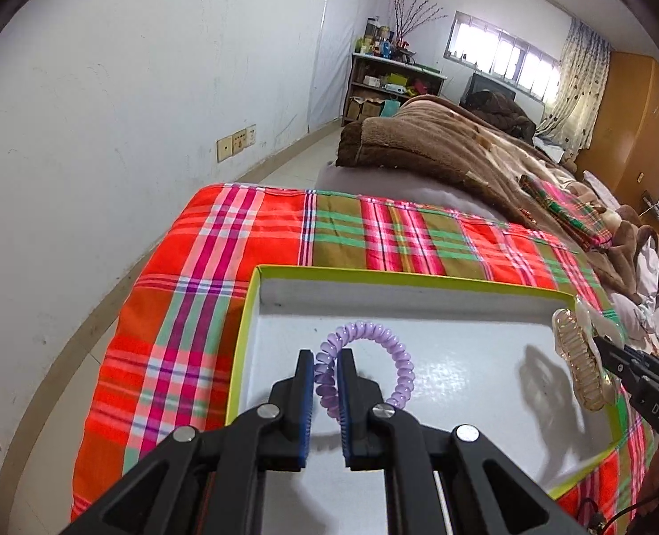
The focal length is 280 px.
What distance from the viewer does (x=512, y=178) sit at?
62.6 centimetres

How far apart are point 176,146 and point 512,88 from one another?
2586 mm

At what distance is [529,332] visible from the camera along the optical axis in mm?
186

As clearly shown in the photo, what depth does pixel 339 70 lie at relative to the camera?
1.59 meters

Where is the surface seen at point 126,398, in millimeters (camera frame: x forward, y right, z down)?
(109, -114, 71)

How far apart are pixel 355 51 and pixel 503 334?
2.30 meters

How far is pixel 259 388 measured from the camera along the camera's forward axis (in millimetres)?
134

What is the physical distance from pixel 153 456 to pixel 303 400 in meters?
0.05

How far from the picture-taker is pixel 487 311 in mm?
189

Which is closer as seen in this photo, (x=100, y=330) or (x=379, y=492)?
(x=379, y=492)

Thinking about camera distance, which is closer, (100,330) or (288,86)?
(100,330)

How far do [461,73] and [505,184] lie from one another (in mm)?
2137

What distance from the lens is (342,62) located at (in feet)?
5.14

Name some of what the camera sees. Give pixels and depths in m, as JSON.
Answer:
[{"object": "shallow box", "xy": [417, 277], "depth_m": 0.168}]

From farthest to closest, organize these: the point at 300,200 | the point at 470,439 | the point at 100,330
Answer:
the point at 100,330 > the point at 300,200 > the point at 470,439

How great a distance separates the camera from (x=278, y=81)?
1035mm

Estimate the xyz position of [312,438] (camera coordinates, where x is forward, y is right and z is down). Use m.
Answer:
(0.118, -0.008, 0.085)

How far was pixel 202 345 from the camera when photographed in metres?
0.14
